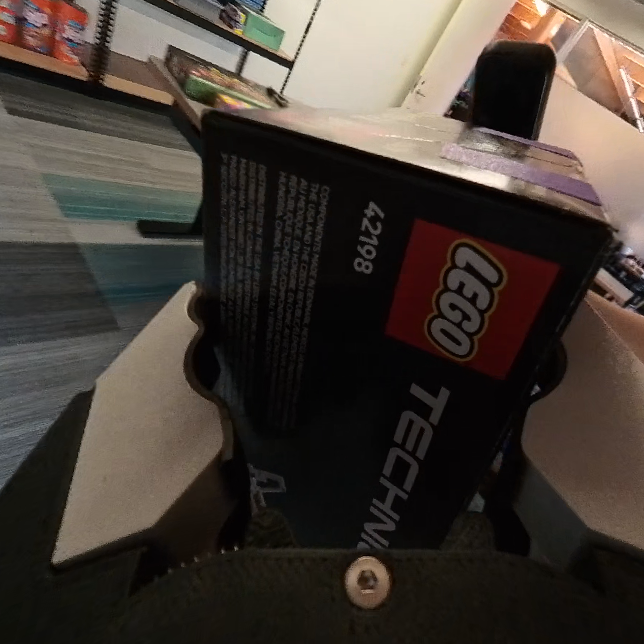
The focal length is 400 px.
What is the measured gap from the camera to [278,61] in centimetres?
289.6

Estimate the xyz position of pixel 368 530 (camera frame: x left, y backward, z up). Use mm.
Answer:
(-16, -126, -65)

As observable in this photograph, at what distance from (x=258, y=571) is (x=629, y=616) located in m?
0.05

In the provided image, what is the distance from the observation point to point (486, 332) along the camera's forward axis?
79 millimetres

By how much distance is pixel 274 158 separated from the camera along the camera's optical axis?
0.08 metres

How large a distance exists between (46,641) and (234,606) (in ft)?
0.08

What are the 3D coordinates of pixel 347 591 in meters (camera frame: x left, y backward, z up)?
(-0.004, -0.052, -0.034)

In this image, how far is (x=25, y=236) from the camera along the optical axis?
5.142ft

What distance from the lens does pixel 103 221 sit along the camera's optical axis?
1811mm

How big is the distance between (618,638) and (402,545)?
0.09 metres

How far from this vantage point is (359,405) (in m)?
0.10

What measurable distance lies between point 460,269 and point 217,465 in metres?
0.06

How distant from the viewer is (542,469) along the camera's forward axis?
6.3 cm

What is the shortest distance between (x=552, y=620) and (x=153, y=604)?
4.8 centimetres

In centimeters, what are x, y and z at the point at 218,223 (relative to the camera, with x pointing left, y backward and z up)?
(2.4, -9.9, 2.4)

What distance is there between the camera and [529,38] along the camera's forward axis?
14.761ft

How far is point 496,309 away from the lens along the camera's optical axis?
0.07 meters
